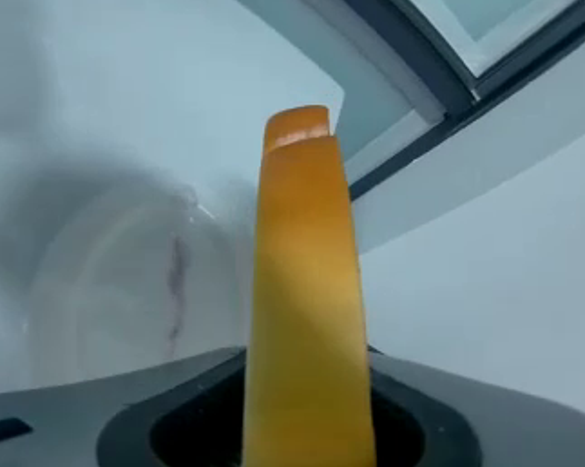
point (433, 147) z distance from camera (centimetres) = 65.2
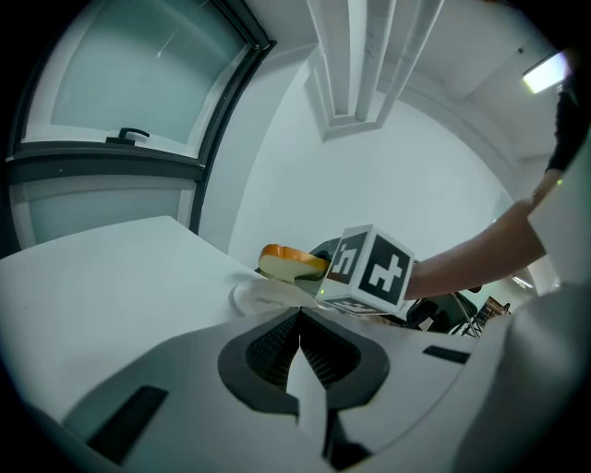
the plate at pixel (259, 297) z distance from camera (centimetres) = 25.5
